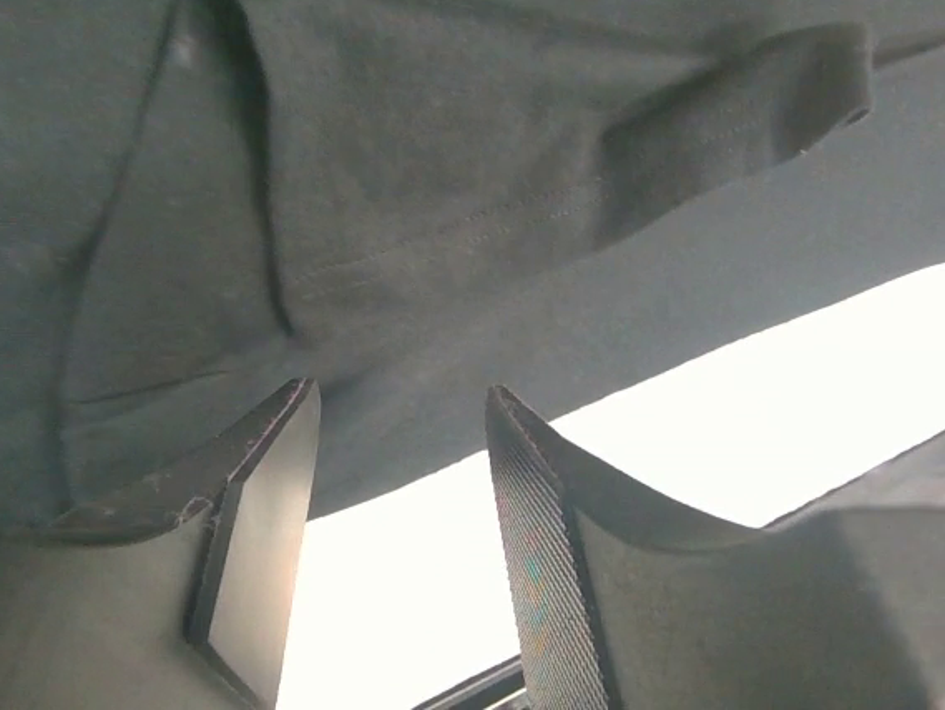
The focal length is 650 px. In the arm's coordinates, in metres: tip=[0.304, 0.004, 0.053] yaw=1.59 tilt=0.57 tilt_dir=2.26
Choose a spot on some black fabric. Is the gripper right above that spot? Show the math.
Black fabric: pixel (146, 226)
Going straight down, the gripper lands at: (331, 314)
Gap right in the image ~ -0.043 m
Gap up in the image ~ 0.034 m
Image right, in the arm's axes = (cos(yaw), sin(yaw)) = (cos(1.59), sin(1.59)) = (-0.019, 1.000)
Image up, in the arm's axes = (-sin(yaw), cos(yaw)) = (-1.000, -0.019)
Move = gap right * image right + gap up * image up = -0.043 * (-0.019, 1.000) + 0.034 * (-1.000, -0.019) = (-0.033, -0.044) m
Goal = tip + move = (0.304, 0.004) + (-0.033, -0.044) = (0.271, -0.040) m
Length of the move = sqrt((-0.033)**2 + (-0.044)**2) = 0.055 m
Lined up (within 0.02 m)? 0.055 >= 0.02, so no
